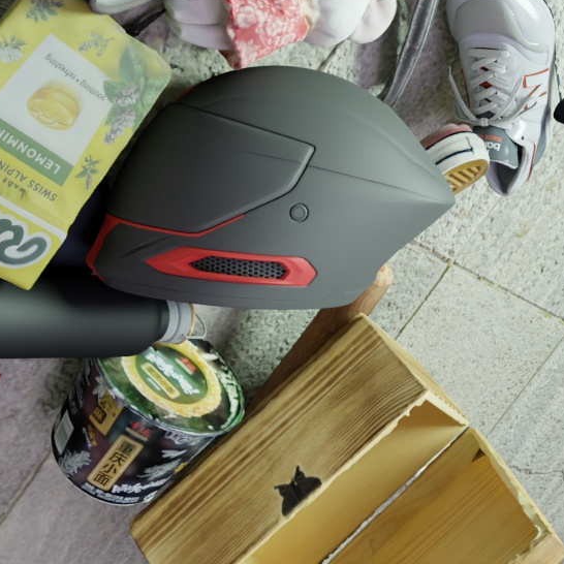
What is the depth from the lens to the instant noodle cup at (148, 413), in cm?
78.4
